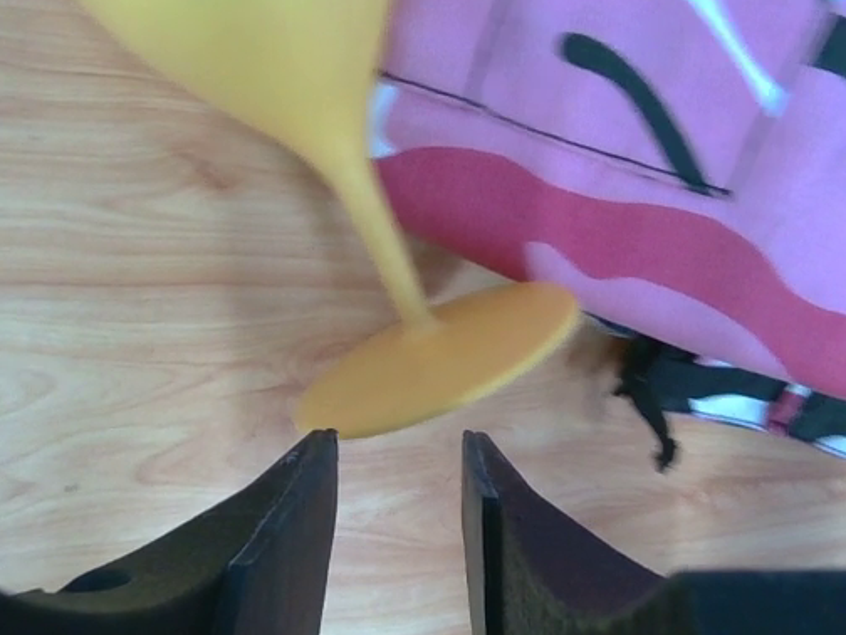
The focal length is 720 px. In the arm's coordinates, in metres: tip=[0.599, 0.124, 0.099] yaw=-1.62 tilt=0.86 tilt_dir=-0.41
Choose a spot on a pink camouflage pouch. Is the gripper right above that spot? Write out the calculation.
Pink camouflage pouch: at (801, 148)
Where the gripper would land: (369, 432)
Offset right in the picture ≈ 0.107 m
Offset up in the picture ≈ 0.068 m
Picture right, in the arm's axes = (cos(yaw), sin(yaw)) = (cos(-1.62), sin(-1.62)) = (-0.049, -0.999)
Picture up, in the arm's axes = (-sin(yaw), cos(yaw)) = (0.999, -0.049)
Move = offset right × picture right + offset up × picture up = 0.107 × (-0.049, -0.999) + 0.068 × (0.999, -0.049) = (0.063, -0.110) m
New position = tip + move = (0.599, 0.124) + (0.063, -0.110) = (0.662, 0.014) m
Length of the move = √(0.063² + (-0.110)²) = 0.127 m
Lined up (within 0.02 m)? 0.127 ≥ 0.02, so no
